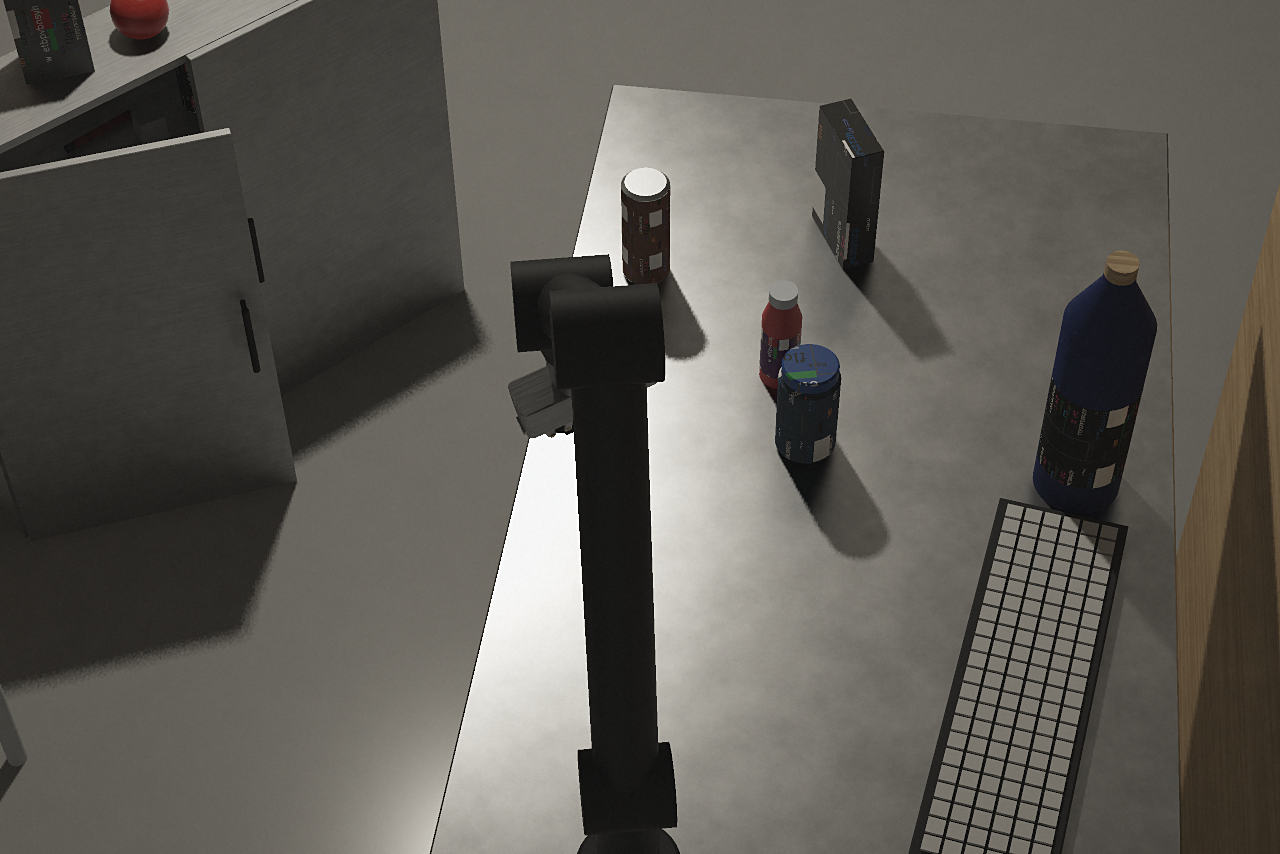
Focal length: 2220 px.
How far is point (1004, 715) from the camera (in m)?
2.059
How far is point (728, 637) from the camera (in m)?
2.142
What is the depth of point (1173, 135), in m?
4.048
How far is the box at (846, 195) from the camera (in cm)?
248.7
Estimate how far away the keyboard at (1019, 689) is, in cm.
206.1
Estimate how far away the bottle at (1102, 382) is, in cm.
212.2
